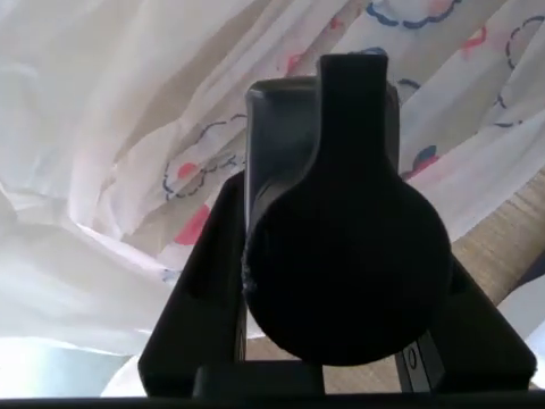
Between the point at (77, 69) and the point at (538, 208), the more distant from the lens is the point at (77, 69).
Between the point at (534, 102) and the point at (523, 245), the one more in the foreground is the point at (534, 102).
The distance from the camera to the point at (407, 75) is 192mm.
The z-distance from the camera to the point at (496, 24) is 180mm.
